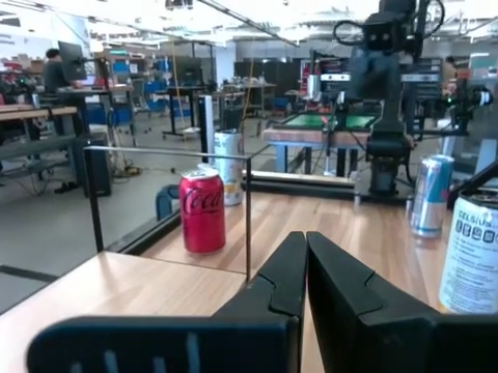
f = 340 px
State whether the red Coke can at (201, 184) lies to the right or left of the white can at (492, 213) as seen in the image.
Left
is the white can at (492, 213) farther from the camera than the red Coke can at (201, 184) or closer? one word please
Closer
